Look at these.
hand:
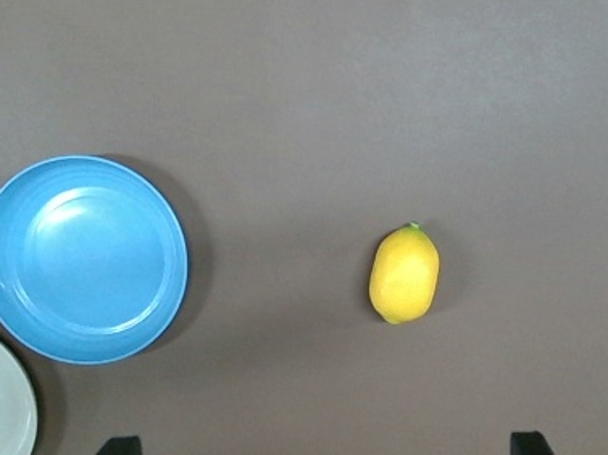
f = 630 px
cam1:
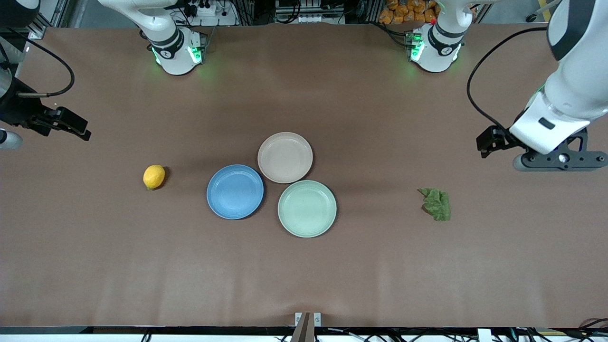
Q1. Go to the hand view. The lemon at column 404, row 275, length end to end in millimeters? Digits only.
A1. 90

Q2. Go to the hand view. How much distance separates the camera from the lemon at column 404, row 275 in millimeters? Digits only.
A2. 534

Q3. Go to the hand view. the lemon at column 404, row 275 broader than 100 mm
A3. No.

